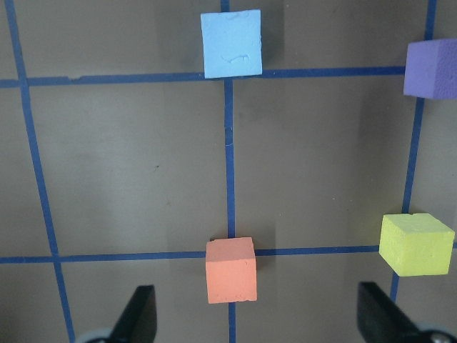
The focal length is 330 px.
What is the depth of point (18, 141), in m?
0.413
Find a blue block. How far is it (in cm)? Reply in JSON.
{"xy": [232, 46], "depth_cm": 33.1}
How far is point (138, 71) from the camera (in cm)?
39.2
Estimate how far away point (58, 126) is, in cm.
40.8
